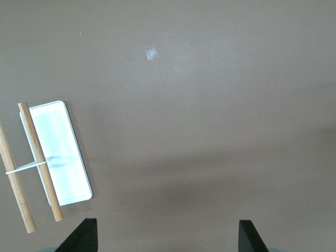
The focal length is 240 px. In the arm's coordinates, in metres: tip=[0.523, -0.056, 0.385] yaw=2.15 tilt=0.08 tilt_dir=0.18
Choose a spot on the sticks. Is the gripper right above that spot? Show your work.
Sticks: pixel (8, 168)
Where the gripper would land: (184, 133)
Error right in the picture: about -0.319 m
Error up in the picture: about -0.037 m
Picture right, in the arm's axes = (cos(yaw), sin(yaw)) = (cos(2.15), sin(2.15)) = (-0.547, 0.837)
Picture up, in the arm's axes = (-sin(yaw), cos(yaw)) = (-0.837, -0.547)
Move = error right * picture right + error up * picture up = -0.319 * (-0.547, 0.837) + (-0.037) * (-0.837, -0.547) = (0.205, -0.247) m
Target = tip + move = (0.523, -0.056) + (0.205, -0.247) = (0.728, -0.303) m
Length of the move = sqrt(0.205^2 + (-0.247)^2) = 0.321 m
Lined up (within 0.02 m)? 0.321 >= 0.02, so no
